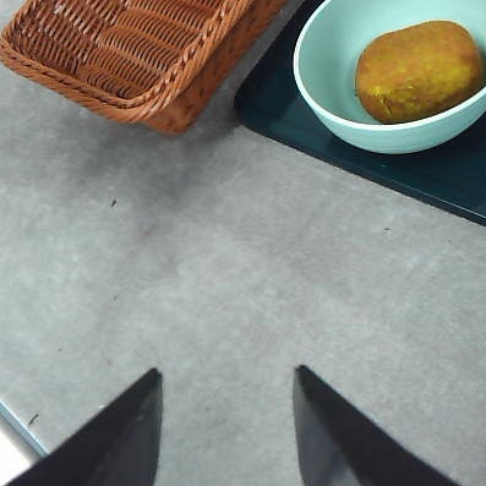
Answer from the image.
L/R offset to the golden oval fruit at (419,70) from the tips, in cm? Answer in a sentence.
The lateral move that lines the hand up with the golden oval fruit at (419,70) is 10.6 centimeters to the right.
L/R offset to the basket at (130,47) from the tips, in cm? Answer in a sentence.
The lateral move that lines the hand up with the basket at (130,47) is 7.9 centimeters to the left.
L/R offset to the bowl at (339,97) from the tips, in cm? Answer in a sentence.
The lateral move that lines the hand up with the bowl at (339,97) is 7.2 centimeters to the right.
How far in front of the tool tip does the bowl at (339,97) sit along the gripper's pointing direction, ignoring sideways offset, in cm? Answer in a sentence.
The along-axis distance from the fingertips to the bowl at (339,97) works out to 25.9 centimeters.
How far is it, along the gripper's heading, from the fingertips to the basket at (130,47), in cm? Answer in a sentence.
In the pointing direction, the distance still to close between the jaws and the basket at (130,47) is 38.8 centimeters.
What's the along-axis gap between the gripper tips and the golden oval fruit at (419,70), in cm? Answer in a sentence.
The approach depth from the fingertips to the golden oval fruit at (419,70) is about 21.7 centimeters.
